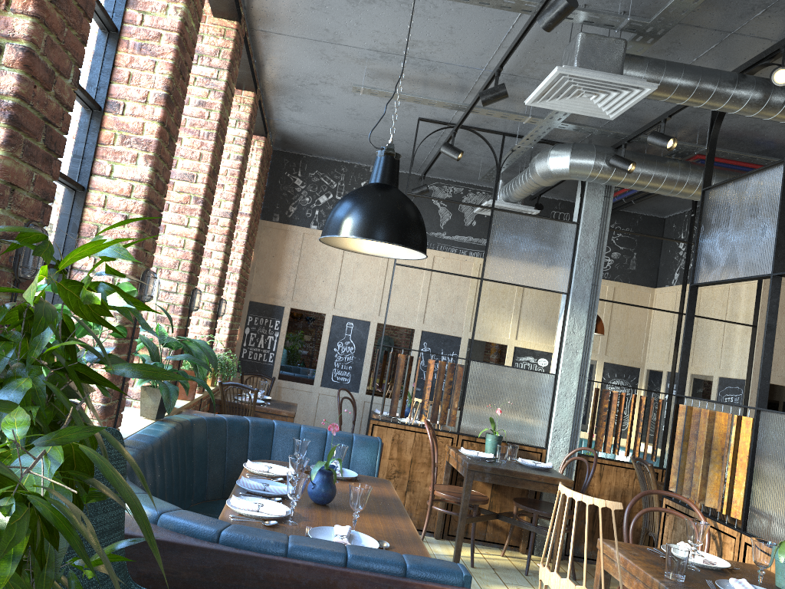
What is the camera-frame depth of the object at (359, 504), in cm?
268.2
